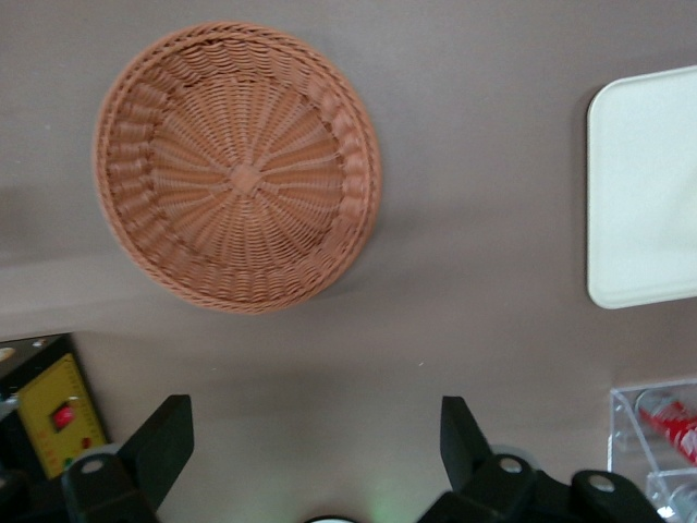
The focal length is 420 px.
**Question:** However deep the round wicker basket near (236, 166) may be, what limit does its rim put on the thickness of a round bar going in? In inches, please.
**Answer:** 10.9 in.

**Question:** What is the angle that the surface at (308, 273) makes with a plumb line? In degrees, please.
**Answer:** 35°.

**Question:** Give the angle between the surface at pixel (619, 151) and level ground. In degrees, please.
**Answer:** 0°.

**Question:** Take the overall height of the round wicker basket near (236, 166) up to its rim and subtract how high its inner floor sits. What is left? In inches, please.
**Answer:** 1.9 in.

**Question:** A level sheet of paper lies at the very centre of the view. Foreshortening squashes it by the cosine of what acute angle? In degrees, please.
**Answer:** 17°.

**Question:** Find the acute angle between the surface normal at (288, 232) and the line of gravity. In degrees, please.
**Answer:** 4°.

